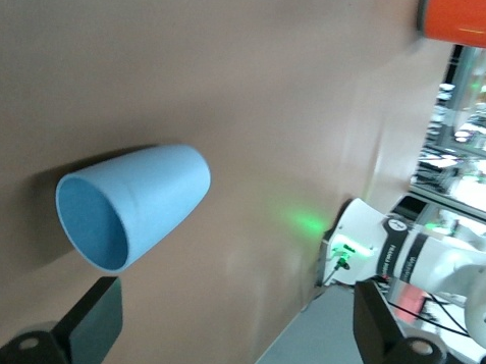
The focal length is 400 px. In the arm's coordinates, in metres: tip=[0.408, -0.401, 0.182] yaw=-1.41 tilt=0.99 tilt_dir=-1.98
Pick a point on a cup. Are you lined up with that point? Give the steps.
Cup: at (118, 205)
Going straight down, the gripper lands at: (24, 159)
Error right in the picture ≈ 0.025 m
Error up in the picture ≈ -0.026 m
Picture right, in the arm's axes = (cos(yaw), sin(yaw)) = (cos(-1.41), sin(-1.41)) = (0.160, -0.987)
Picture up, in the arm's axes = (-sin(yaw), cos(yaw)) = (0.987, 0.160)
Move = error right × picture right + error up × picture up = 0.025 × (0.160, -0.987) + (-0.026) × (0.987, 0.160) = (-0.022, -0.029) m
Goal = tip + move = (0.408, -0.401) + (-0.022, -0.029) = (0.386, -0.430) m
Distance to move = √((-0.022)² + (-0.029)²) = 0.036 m
Lined up (within 0.02 m)? 0.036 ≥ 0.02, so no
